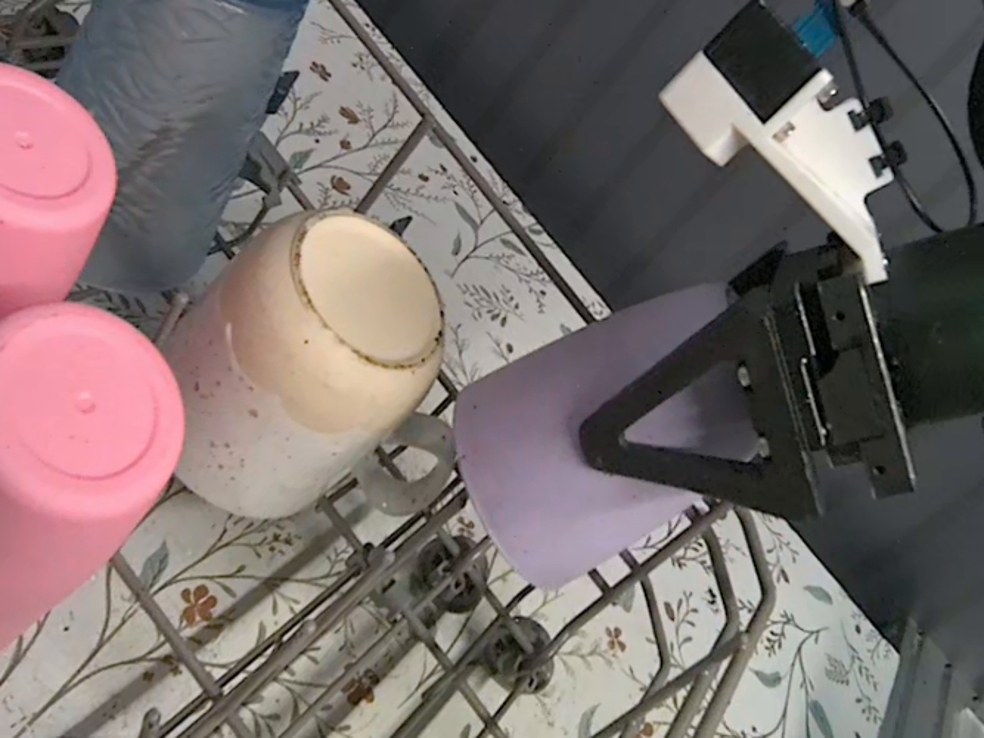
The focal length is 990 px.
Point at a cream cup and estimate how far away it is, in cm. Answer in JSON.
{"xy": [312, 360], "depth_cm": 34.7}
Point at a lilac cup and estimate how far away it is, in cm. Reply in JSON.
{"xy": [537, 481], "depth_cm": 33.7}
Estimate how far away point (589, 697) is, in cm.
50.8
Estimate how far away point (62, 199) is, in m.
0.299
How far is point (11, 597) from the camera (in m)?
0.268
